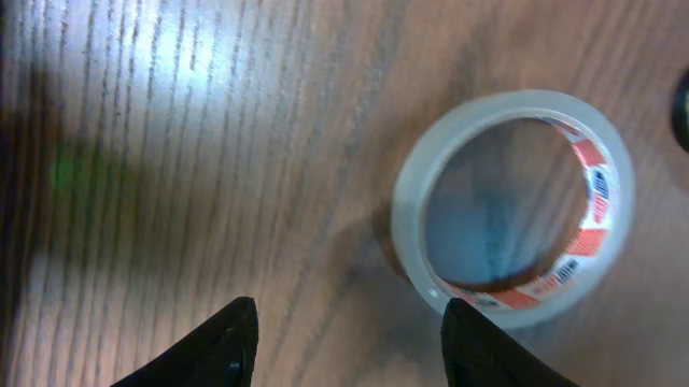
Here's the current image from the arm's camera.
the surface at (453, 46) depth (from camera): 0.127 meters
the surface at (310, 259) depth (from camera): 0.138 meters
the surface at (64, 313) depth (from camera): 0.131 meters
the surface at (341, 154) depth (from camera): 0.130 meters
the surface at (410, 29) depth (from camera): 0.124 meters
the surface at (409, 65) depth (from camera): 0.126 meters
